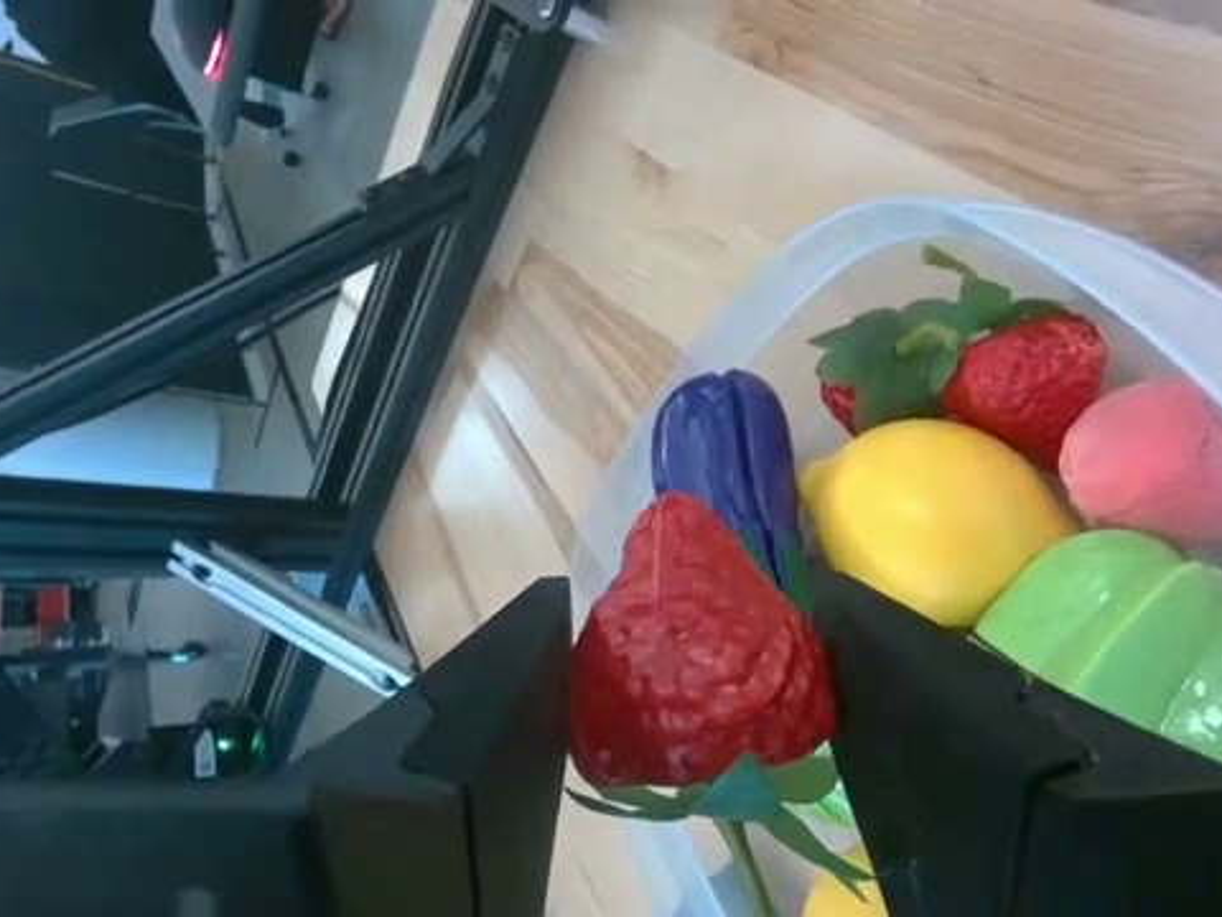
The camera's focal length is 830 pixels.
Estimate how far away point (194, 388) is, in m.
3.440
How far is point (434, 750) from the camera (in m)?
0.062
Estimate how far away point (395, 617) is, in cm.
45.5
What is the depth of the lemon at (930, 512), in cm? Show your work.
Actual size ~ 4.1 cm
Opposite edges: (862, 436), (1000, 589)
Size in pixels = sqrt((1000 - 862)**2 + (589 - 436)**2) = 206 px
Depth = focal length * actual size / size in pixels = 830 * 4.1 / 206 = 16.5 cm
